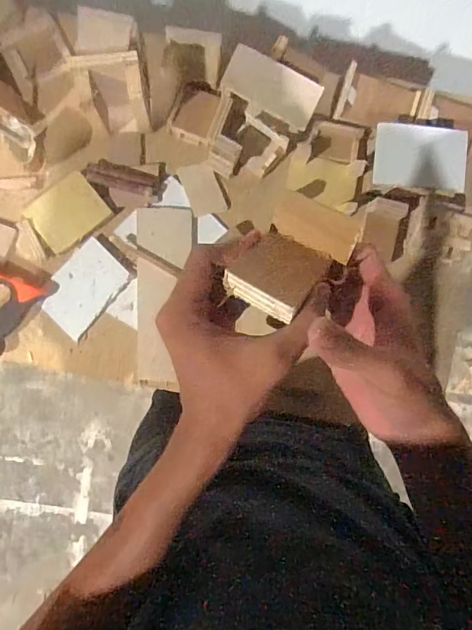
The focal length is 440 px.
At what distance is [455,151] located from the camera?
1.969 feet

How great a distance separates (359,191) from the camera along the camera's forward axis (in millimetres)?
661

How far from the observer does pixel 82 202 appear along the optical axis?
2.104ft

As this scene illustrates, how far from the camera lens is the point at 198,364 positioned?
28.3 cm

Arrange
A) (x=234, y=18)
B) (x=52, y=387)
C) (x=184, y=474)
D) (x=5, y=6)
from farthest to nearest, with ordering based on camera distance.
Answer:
(x=52, y=387), (x=234, y=18), (x=5, y=6), (x=184, y=474)

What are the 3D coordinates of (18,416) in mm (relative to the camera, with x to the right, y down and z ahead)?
(-714, 333, 1435)

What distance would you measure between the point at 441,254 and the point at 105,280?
500 mm

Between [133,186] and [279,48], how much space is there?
0.950ft

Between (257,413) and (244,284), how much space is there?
85 mm

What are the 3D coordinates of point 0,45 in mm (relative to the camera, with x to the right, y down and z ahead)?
(-333, -382, 621)

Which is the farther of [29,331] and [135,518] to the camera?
[29,331]

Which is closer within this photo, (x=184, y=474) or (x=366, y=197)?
(x=184, y=474)

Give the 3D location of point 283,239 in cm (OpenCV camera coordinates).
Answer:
(3.3, -5.4, 30.9)

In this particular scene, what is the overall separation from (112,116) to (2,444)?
1.210 metres

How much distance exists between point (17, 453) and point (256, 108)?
132.5cm

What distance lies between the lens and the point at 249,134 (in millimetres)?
636

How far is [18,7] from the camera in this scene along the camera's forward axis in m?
0.622

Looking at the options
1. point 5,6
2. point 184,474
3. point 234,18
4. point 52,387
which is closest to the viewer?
point 184,474

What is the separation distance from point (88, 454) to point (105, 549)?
122.9 centimetres

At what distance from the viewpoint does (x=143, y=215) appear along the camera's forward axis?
64.7cm

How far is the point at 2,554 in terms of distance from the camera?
1424 mm

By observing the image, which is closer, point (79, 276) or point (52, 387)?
point (79, 276)

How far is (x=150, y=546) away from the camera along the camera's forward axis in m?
0.295
